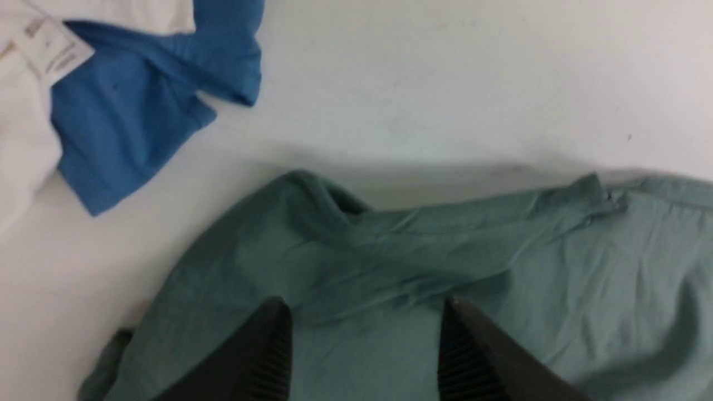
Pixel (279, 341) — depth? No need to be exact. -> 10 cm
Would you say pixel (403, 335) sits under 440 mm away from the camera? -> yes
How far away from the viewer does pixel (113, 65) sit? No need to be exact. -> 23 cm
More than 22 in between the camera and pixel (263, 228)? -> no
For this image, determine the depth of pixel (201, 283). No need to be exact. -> 27 cm
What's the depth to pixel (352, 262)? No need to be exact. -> 31 cm
